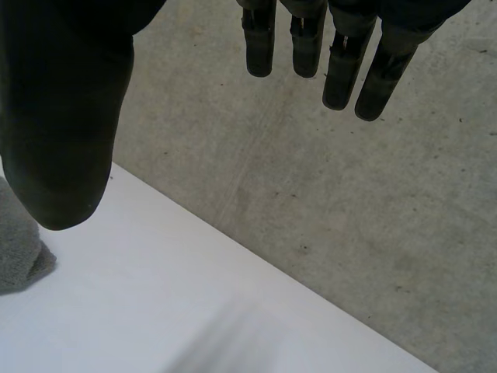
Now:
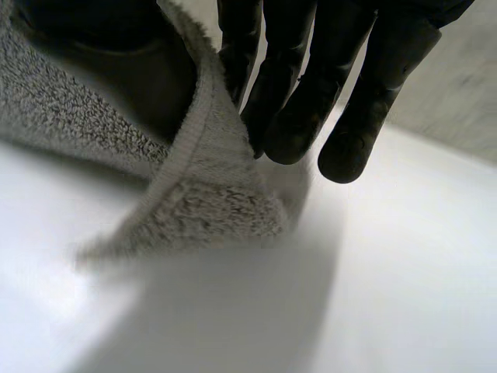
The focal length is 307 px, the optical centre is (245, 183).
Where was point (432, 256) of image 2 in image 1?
out of view
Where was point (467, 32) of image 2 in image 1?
[393, 248]
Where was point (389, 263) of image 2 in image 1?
out of view
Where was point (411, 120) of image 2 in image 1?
[355, 303]
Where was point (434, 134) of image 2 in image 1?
[372, 318]
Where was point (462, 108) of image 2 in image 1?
[393, 302]
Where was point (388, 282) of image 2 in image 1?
out of view
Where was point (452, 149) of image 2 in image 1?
[386, 334]
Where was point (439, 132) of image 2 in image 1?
[376, 317]
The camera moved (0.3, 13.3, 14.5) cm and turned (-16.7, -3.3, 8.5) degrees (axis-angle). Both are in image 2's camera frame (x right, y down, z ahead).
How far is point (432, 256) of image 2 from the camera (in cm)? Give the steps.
Match in image 1: out of view, so can't triangulate
Estimated depth ≈ 31.8 cm
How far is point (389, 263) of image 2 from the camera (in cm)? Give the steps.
Match in image 1: out of view, so can't triangulate
Estimated depth ≈ 29.4 cm
